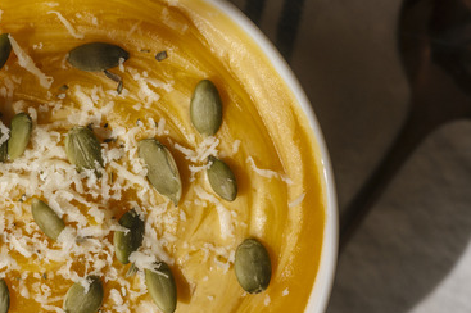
Please compute the straight-line distance between the spoon handle at column 384, row 173 and the butternut squash soup at column 62, row 213. [cm]
7.0
Find the true width of the pumpkin seed at column 161, row 168. [cm]
0.7
Next: overall length of the pumpkin seed at column 161, row 168. [cm]
1.4
Give me the range from the camera to the spoon handle at column 384, row 173. [cm]
20.1
Where along the depth axis is the butternut squash soup at column 62, row 213, counting from the camera? [cm]
18.5
